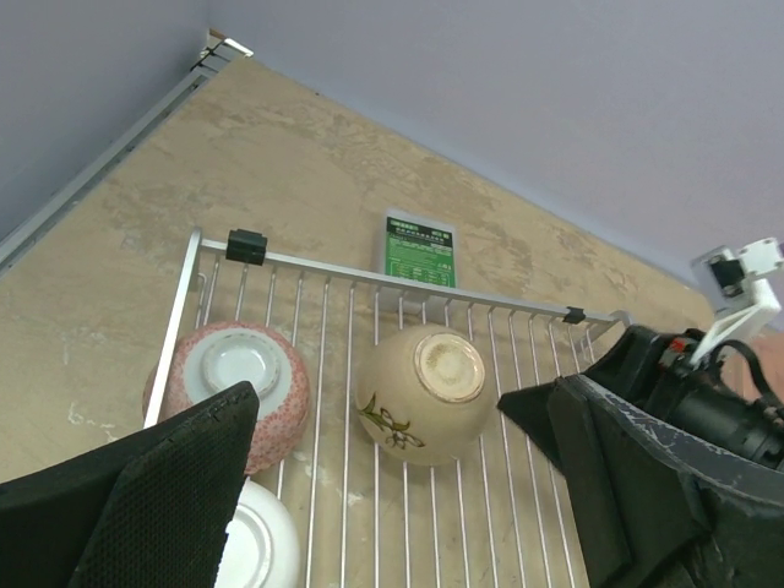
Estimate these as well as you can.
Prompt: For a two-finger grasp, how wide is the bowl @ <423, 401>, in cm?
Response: 10.2 centimeters.

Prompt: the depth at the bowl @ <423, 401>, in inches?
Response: 15.1 inches.

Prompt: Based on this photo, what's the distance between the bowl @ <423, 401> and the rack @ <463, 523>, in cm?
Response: 13.8 centimeters.

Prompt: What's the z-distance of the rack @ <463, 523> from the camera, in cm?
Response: 44.9 centimeters.

